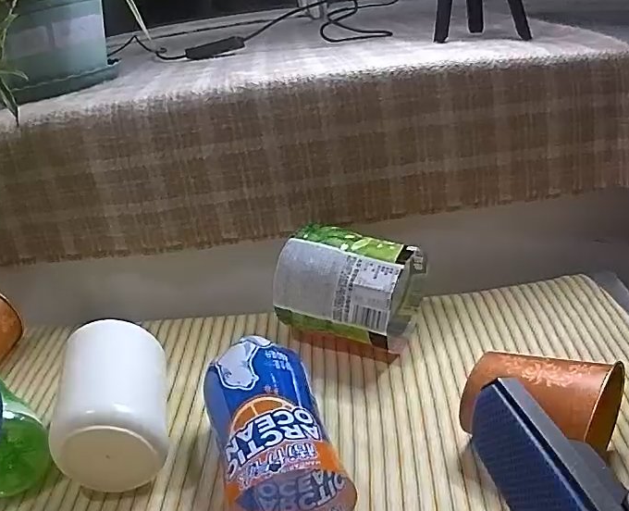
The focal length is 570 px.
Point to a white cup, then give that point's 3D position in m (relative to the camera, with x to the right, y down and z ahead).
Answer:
[110, 415], at (-0.111, 0.091, 0.294)

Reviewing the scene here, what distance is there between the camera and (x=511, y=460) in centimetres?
9.8

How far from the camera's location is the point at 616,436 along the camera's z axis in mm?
318

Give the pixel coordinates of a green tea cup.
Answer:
(6, 442)

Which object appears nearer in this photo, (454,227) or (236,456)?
(236,456)

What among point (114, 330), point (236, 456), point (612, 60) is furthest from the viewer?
point (612, 60)

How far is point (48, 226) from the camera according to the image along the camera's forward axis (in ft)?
1.534

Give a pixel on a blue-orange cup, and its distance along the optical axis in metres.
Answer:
(279, 447), 0.270 metres

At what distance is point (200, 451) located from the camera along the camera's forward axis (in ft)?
1.161

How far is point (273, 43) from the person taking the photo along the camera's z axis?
2.020 feet

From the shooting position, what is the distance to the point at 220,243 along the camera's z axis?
1.598ft

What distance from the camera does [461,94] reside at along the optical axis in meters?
0.444

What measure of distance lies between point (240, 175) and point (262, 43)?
24.9cm

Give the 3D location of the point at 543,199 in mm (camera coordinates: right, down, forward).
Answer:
(214, -47, 496)

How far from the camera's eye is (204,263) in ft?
1.629

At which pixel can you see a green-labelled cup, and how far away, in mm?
(349, 284), 401 mm

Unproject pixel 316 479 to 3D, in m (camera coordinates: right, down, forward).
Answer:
(0.004, 0.109, 0.261)

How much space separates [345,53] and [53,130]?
0.903ft

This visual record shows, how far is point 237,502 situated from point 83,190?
310 mm

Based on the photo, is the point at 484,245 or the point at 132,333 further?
the point at 484,245
